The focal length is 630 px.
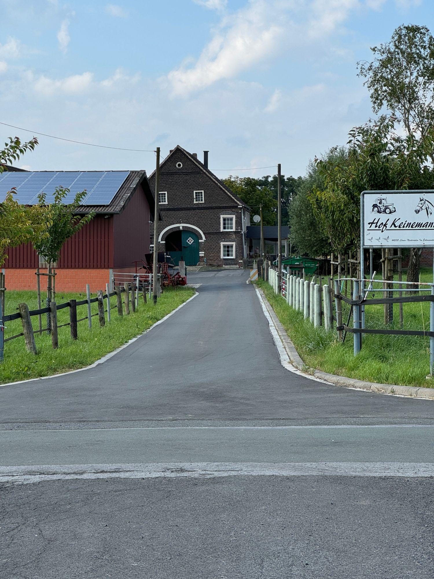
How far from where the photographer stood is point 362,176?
15117mm

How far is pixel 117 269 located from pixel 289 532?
33.1 m

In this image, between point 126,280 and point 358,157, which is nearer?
point 358,157

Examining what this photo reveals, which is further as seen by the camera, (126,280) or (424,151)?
(126,280)

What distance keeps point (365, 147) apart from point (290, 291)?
8.16m

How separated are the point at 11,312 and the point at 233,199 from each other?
4290cm

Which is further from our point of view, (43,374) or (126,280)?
(126,280)

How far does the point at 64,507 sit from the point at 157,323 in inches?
629

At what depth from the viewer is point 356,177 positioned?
15211mm

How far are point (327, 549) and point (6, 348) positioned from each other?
1150 cm

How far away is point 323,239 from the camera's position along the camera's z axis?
5138 cm

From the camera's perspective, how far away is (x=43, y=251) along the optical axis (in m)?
19.6

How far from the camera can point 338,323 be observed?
478 inches

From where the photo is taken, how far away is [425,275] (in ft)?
152

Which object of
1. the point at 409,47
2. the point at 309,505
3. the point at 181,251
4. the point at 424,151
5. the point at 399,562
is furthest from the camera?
the point at 181,251

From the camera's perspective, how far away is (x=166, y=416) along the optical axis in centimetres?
756

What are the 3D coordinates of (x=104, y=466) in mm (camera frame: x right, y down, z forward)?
(-945, 1483, 5305)

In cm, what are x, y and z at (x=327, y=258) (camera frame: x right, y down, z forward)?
(890, -247, 5119)

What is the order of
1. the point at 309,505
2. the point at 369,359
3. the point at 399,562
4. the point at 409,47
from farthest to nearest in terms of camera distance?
the point at 409,47 → the point at 369,359 → the point at 309,505 → the point at 399,562

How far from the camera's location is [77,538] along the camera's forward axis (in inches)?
152

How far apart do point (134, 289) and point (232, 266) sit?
35237 millimetres

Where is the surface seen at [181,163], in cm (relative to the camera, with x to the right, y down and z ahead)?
(-376, -1335, 6706)

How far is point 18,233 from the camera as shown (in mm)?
15227
